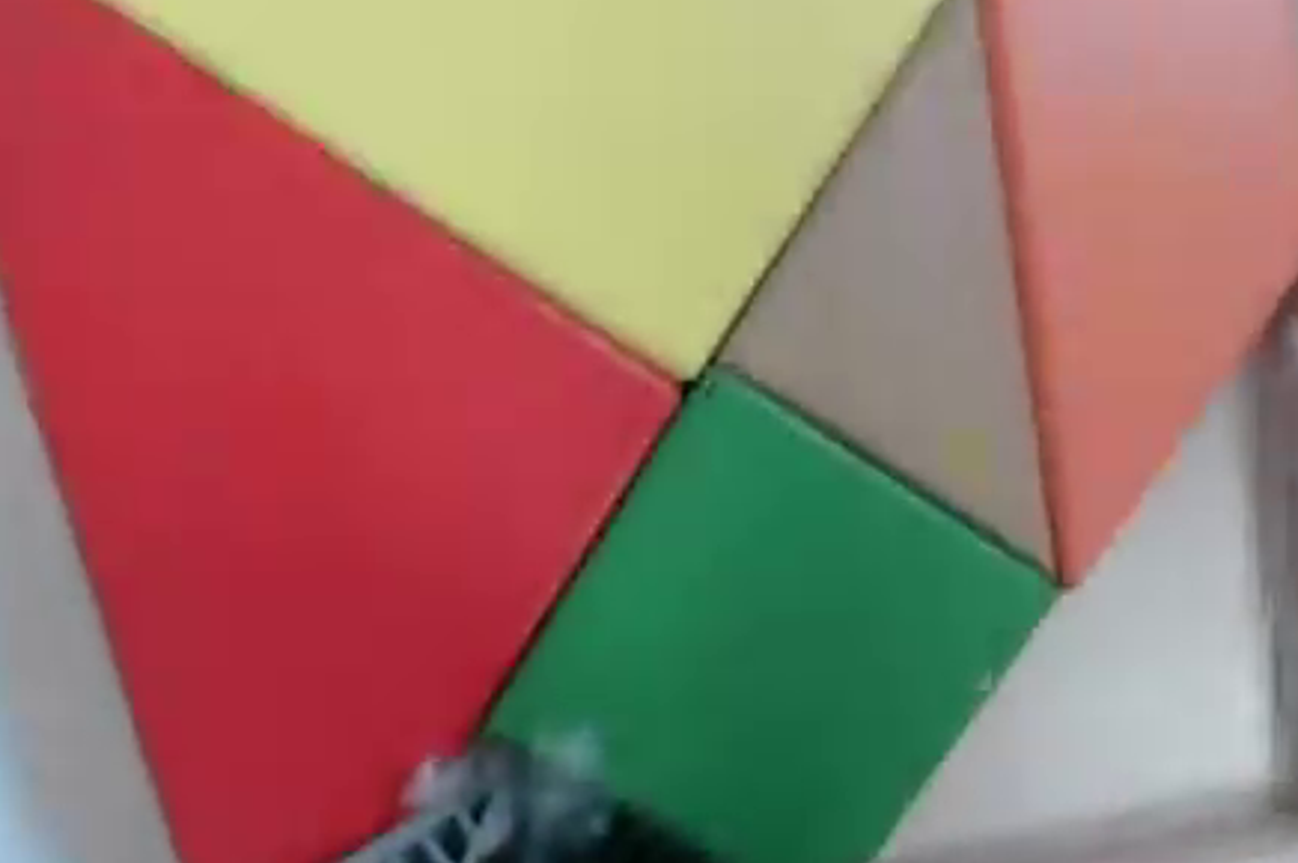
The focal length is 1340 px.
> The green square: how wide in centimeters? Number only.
3.4
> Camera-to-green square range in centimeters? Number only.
10.7
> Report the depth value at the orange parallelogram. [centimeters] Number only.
10.1
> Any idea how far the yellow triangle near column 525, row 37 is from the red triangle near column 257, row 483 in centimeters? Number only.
3.8
